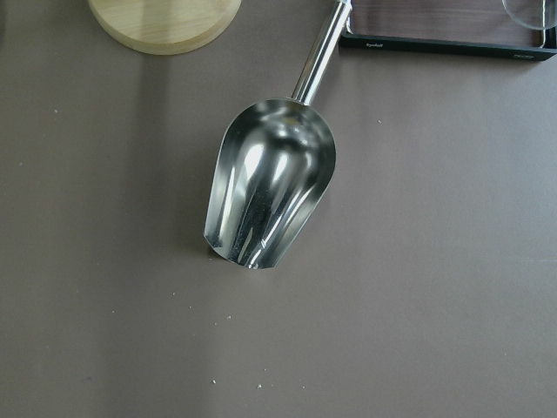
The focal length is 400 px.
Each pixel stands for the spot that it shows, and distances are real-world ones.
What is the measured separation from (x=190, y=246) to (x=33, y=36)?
0.251 metres

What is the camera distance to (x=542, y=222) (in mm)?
378

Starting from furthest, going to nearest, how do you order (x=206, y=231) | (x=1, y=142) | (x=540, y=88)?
1. (x=540, y=88)
2. (x=1, y=142)
3. (x=206, y=231)

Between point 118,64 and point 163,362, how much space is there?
0.907ft

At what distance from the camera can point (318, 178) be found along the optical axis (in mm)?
339

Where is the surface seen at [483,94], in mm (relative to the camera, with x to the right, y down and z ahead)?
(199, -110, 391)

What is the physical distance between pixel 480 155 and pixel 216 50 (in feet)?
0.891

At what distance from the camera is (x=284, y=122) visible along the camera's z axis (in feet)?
1.119

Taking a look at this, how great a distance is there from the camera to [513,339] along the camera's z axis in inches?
14.30

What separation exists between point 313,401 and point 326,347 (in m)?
0.047

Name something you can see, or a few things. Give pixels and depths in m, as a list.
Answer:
- shiny steel scoop (270, 196): 0.346 m

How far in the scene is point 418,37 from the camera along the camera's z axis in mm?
391

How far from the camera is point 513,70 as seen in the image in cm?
39.6

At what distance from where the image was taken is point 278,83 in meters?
0.384

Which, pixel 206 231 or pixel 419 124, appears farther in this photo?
pixel 419 124

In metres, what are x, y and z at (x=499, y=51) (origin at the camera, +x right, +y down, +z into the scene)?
(0.212, -0.150, 0.387)

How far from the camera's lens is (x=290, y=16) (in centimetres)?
39.3

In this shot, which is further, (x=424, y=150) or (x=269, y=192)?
(x=424, y=150)
